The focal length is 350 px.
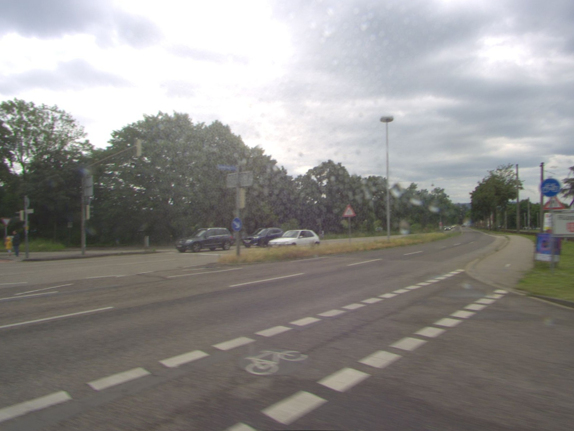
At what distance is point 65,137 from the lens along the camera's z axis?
43.9m

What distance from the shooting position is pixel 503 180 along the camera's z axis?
241 ft

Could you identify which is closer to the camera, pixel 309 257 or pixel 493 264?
pixel 493 264

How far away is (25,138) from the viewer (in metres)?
37.8

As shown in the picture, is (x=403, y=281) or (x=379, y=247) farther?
(x=379, y=247)

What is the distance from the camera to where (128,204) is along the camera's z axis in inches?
1415

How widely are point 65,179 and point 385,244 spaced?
3155cm

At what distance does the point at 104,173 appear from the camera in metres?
36.7

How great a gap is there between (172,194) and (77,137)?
16533 millimetres

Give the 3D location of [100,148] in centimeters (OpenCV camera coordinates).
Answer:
(-1880, -652, 3682)

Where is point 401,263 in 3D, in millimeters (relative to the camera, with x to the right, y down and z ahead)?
(4403, 1776, 13237)

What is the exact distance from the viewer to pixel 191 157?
3737 cm

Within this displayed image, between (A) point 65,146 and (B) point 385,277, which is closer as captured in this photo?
(B) point 385,277

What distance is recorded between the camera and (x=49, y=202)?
35250 mm

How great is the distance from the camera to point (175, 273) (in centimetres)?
1136

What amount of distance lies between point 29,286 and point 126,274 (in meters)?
2.53

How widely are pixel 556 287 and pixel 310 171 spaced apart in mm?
57817

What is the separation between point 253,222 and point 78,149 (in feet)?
70.1

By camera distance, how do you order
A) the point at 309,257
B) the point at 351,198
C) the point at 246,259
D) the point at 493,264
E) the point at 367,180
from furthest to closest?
1. the point at 367,180
2. the point at 351,198
3. the point at 309,257
4. the point at 246,259
5. the point at 493,264

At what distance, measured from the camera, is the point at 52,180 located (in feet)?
115

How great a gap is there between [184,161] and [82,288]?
30.4m

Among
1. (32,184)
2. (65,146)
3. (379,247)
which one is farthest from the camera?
(65,146)

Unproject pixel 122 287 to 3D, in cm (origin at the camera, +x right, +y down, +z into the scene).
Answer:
(-394, 166, 865)
